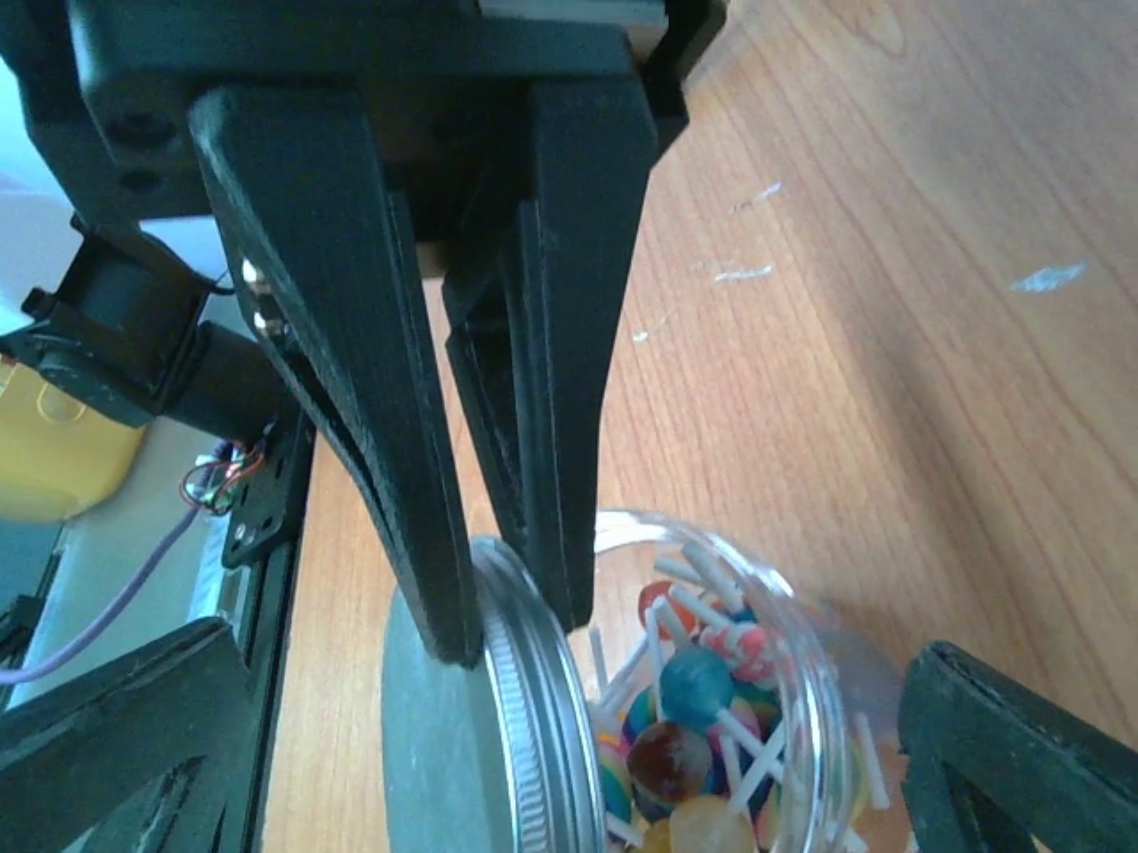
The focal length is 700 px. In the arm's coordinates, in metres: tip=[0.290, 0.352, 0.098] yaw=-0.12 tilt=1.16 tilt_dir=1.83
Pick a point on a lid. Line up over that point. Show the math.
Lid: at (491, 772)
Where the gripper would land: (577, 672)
Offset right in the image ≈ -0.011 m
Offset up in the image ≈ -0.012 m
Image right, in the arm's axes = (cos(yaw), sin(yaw)) = (cos(-0.12), sin(-0.12)) = (0.993, -0.120)
Image up, in the arm's axes = (-sin(yaw), cos(yaw)) = (0.120, 0.993)
Move = offset right × image right + offset up × image up = -0.011 × (0.993, -0.120) + (-0.012) × (0.120, 0.993) = (-0.012, -0.011) m
Goal = tip + move = (0.290, 0.352) + (-0.012, -0.011) = (0.278, 0.341) m
Distance to move = √((-0.012)² + (-0.011)²) = 0.016 m
Lined up already (within 0.02 m)? 0.016 < 0.02, so yes
